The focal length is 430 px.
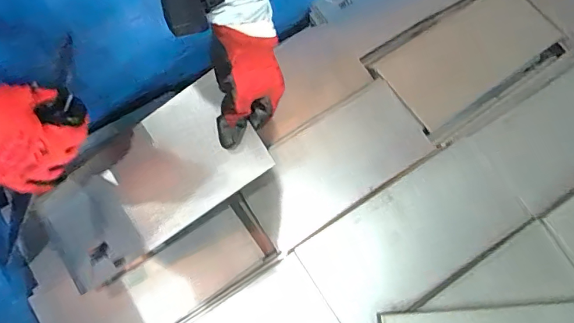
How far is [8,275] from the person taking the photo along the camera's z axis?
0.51 metres

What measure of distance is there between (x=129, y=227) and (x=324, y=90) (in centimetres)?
33.8

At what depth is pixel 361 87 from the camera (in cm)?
64.5

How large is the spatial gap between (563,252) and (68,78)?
58.8 cm

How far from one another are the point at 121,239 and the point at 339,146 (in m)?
0.31

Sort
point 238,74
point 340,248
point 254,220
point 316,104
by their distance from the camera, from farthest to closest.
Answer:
point 316,104 > point 254,220 > point 340,248 > point 238,74

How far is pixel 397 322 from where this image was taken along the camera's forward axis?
46.5 centimetres

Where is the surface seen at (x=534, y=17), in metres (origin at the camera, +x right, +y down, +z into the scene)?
(0.380, -0.220, 0.668)

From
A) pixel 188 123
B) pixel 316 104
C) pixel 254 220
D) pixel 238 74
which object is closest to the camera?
pixel 238 74

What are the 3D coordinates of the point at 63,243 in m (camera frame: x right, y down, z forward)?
(-0.244, 0.089, 0.473)

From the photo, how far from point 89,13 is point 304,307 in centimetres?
39.8

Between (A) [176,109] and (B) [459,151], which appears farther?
(B) [459,151]

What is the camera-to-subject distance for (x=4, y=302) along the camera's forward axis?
472mm

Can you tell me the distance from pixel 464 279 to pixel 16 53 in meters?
0.54

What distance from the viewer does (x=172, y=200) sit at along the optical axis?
1.503 ft

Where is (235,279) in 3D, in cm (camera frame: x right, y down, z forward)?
(-6.1, 13.9, 51.0)

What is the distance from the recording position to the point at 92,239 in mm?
467

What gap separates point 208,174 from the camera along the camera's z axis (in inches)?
17.73

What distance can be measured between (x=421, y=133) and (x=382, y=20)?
233mm

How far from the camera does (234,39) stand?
15.09 inches

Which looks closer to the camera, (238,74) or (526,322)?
(238,74)

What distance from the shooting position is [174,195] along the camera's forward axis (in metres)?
0.46

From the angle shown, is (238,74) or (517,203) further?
(517,203)
